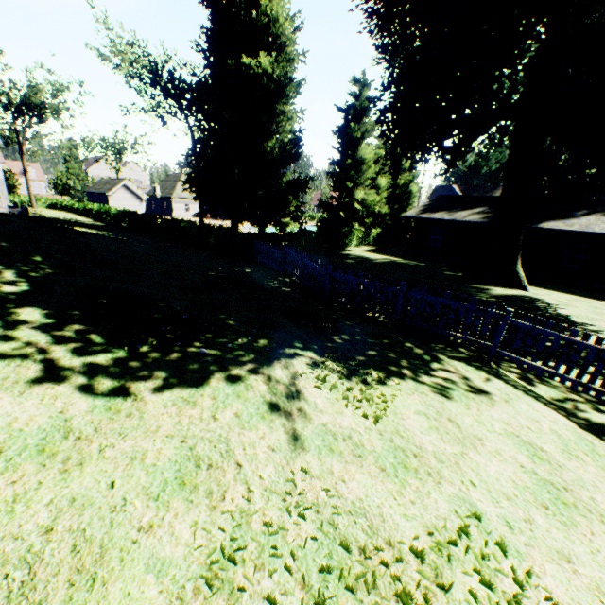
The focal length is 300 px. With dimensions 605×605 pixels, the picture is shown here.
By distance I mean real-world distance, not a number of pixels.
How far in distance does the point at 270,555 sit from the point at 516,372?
7445 millimetres

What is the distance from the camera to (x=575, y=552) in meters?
3.04

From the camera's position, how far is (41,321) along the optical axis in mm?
4930

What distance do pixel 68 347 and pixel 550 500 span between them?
262 inches

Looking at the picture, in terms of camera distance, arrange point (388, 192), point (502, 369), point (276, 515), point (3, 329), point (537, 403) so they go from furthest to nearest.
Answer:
point (388, 192), point (502, 369), point (537, 403), point (3, 329), point (276, 515)

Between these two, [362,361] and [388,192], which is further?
[388,192]

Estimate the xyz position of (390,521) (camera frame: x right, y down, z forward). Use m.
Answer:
(0.84, 2.08, 2.87)

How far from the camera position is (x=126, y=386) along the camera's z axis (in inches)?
156

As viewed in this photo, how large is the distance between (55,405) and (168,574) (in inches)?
91.7

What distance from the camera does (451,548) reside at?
9.01 feet

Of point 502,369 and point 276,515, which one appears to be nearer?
point 276,515

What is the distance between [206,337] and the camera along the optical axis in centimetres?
559

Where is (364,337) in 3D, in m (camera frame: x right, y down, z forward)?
(1.50, 0.84, 7.33)

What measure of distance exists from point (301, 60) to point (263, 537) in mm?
34841

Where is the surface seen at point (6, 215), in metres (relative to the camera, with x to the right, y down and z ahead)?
(-8.25, -2.43, 8.42)

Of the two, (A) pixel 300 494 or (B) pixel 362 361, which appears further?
(B) pixel 362 361

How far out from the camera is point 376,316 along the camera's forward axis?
9172 millimetres

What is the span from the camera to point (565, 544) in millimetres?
3102

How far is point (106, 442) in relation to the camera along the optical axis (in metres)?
3.09

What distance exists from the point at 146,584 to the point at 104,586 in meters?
0.27

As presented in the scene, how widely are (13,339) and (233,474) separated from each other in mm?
3891

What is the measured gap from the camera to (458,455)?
3904 mm

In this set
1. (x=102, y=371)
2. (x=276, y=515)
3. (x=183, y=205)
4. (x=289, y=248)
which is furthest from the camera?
(x=183, y=205)
